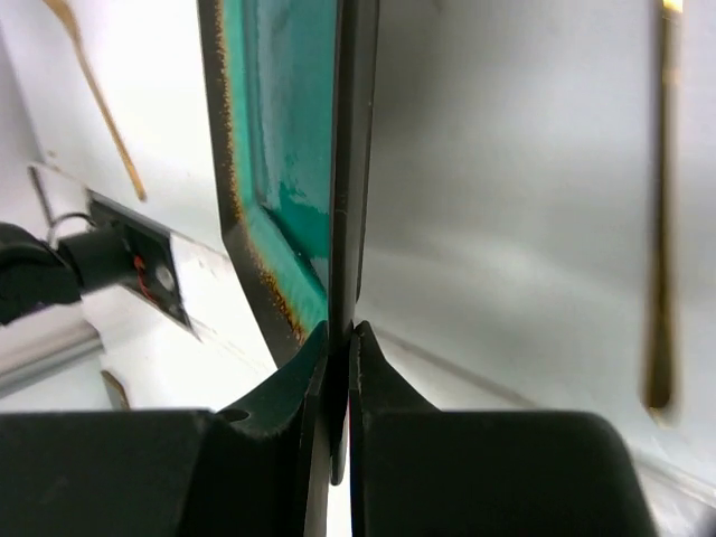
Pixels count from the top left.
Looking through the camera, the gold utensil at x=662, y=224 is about 0.140 m away.
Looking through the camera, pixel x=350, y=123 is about 0.095 m away.
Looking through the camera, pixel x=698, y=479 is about 0.162 m away.
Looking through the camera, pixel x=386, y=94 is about 0.192 m away.
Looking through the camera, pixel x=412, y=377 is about 0.246 m away.
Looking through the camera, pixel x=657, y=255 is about 0.144 m away.
